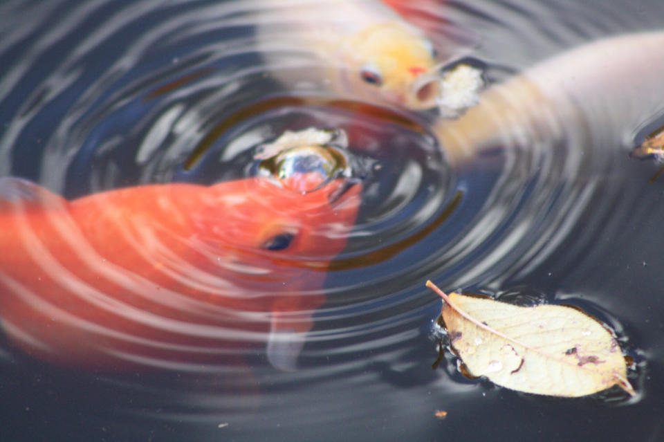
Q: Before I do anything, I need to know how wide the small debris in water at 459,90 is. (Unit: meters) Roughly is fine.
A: approximately 0.02 meters
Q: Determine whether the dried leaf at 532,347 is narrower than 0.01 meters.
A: no
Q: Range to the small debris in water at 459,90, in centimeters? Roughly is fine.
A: approximately 37 centimeters
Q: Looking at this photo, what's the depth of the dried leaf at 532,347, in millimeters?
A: approximately 270 millimeters
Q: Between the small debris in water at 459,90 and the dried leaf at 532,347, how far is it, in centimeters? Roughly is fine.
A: approximately 13 centimeters
